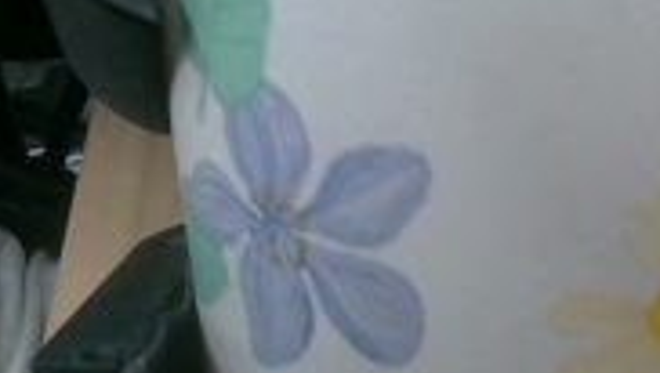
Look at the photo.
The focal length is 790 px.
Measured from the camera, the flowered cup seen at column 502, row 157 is 5.4 centimeters away.
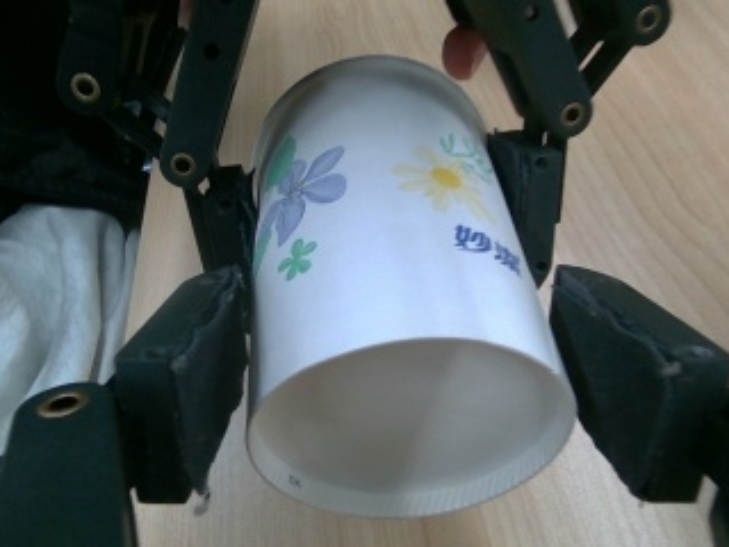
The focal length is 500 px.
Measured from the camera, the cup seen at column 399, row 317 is 6.2 centimeters away.
